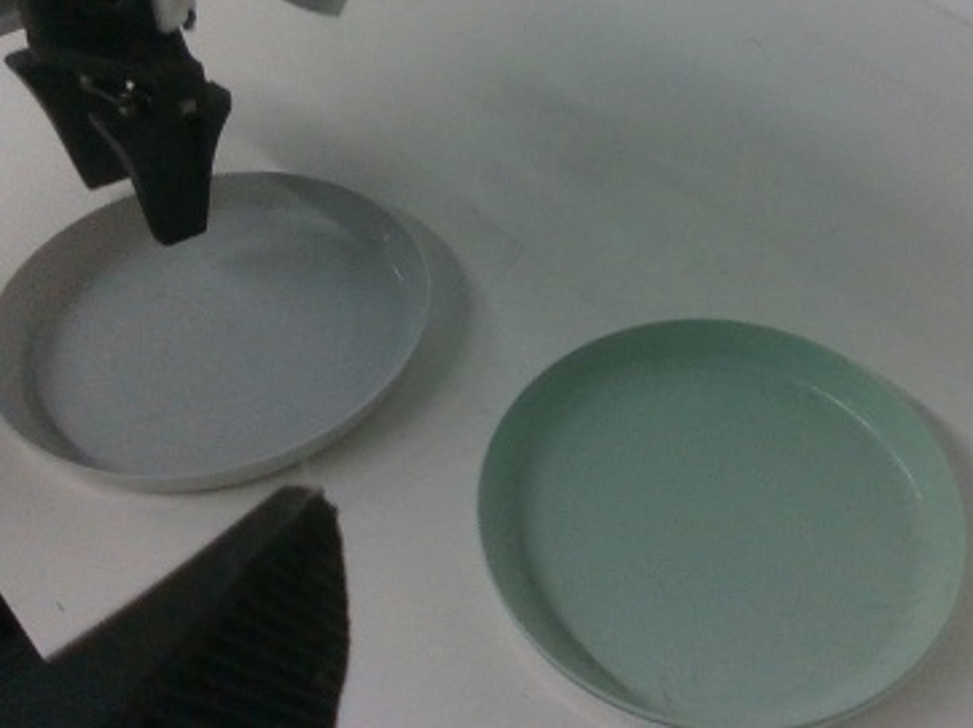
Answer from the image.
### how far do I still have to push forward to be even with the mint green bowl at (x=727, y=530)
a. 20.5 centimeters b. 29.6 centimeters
b

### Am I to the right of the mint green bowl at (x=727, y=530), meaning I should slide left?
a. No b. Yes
a

